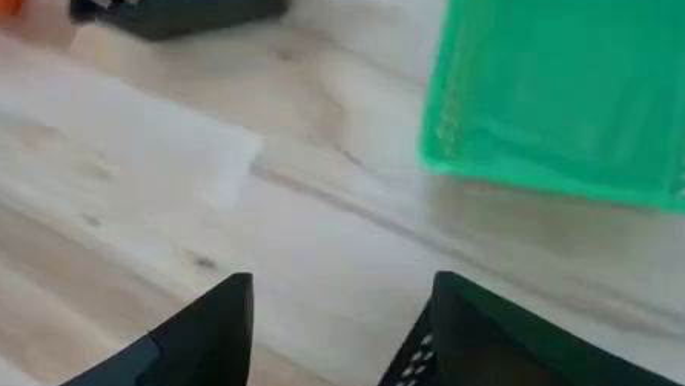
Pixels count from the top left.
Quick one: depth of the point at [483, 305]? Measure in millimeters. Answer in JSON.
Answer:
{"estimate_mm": 88}
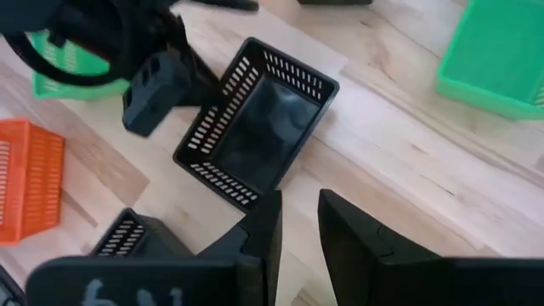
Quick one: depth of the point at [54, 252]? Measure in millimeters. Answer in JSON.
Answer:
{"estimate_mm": 378}
